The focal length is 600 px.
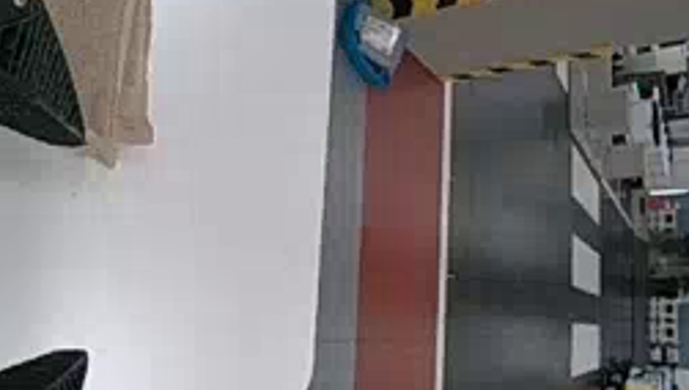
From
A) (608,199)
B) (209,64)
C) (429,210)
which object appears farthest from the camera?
(608,199)

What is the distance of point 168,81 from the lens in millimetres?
408

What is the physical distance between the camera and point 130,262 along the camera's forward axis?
0.365 m

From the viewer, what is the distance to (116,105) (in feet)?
1.182

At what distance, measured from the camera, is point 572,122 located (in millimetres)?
6572

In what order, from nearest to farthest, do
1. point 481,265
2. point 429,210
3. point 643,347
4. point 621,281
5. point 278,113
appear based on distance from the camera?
point 278,113
point 429,210
point 481,265
point 621,281
point 643,347

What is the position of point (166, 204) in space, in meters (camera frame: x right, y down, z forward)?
(-0.121, 0.007, 0.396)

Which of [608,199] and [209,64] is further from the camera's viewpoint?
[608,199]

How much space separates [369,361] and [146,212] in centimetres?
208.8

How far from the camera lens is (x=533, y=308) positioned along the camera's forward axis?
4.913 m

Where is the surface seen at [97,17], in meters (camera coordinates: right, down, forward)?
(-0.147, -0.105, 0.353)

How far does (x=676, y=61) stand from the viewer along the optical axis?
9.961 metres

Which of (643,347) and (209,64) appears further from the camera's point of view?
(643,347)

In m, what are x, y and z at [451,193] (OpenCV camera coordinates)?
(0.574, -0.002, 3.301)

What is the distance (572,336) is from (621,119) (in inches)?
95.37

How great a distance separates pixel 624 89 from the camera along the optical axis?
677.0cm

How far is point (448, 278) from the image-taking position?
3188 millimetres

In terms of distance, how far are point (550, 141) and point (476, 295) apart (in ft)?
8.703

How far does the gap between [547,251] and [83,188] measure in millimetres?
5459

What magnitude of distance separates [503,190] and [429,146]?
1.379 m

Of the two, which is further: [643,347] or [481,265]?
[643,347]

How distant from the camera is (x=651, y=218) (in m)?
13.550

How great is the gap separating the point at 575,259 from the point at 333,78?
514.9 centimetres
